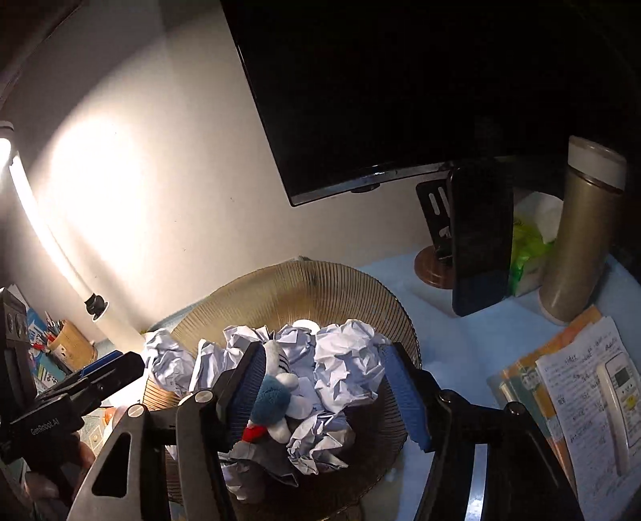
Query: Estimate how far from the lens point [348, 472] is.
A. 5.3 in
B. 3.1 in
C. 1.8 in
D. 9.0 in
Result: A.
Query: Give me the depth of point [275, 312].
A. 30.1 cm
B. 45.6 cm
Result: A.
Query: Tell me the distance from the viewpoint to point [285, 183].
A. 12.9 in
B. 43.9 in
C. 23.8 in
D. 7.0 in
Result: D.
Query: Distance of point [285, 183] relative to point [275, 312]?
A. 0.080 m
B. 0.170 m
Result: B.
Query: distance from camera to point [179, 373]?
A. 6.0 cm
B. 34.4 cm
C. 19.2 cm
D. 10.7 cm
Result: C.
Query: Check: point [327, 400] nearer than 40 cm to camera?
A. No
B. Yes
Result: B.
